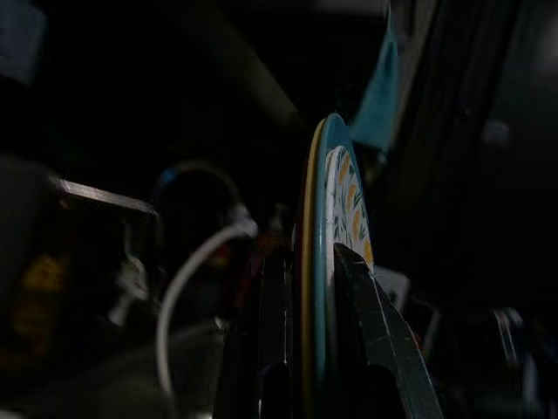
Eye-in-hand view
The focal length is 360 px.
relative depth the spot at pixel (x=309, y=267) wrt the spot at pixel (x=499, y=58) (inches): -36
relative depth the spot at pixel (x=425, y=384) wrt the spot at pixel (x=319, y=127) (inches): -2
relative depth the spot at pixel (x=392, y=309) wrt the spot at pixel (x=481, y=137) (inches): -38
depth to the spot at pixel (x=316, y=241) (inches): 3
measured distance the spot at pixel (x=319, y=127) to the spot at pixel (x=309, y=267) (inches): 2
